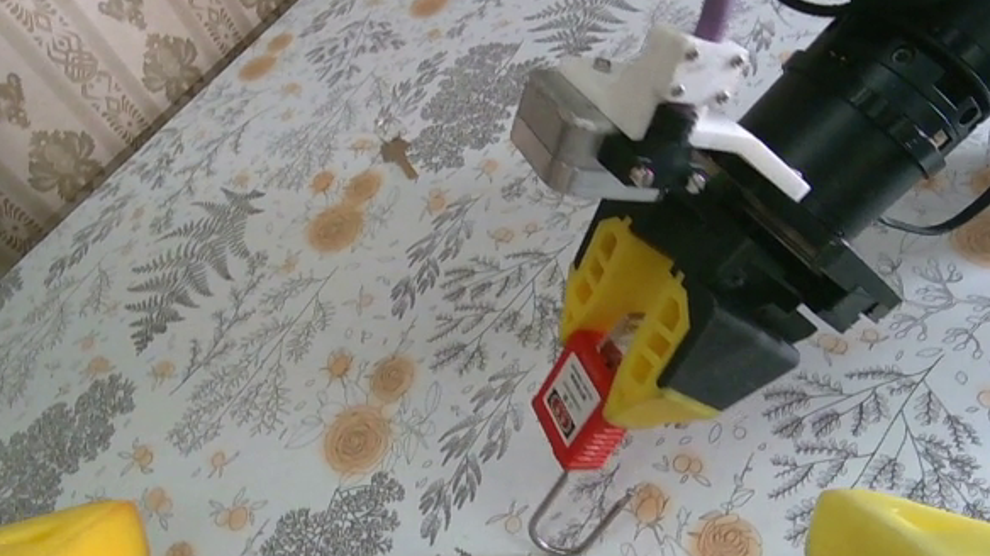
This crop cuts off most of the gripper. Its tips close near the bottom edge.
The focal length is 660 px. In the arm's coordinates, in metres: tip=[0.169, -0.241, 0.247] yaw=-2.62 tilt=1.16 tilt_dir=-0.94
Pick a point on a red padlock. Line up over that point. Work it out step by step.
Red padlock: pixel (577, 409)
Spot straight below the gripper: below the picture
Gap right in the picture: about 0.005 m
Gap up in the picture: about 0.099 m
Picture right, in the arm's axes = (cos(yaw), sin(yaw)) = (cos(-2.62), sin(-2.62)) = (-0.867, -0.498)
Picture up, in the arm's axes = (-sin(yaw), cos(yaw)) = (0.498, -0.867)
Move = gap right * picture right + gap up * picture up = 0.005 * (-0.867, -0.498) + 0.099 * (0.498, -0.867) = (0.045, -0.088) m
New position = tip + move = (0.169, -0.241) + (0.045, -0.088) = (0.214, -0.329) m
Distance to move = sqrt(0.045^2 + (-0.088)^2) = 0.099 m
Already lined up (within 0.02 m)? 0.099 >= 0.02, so no
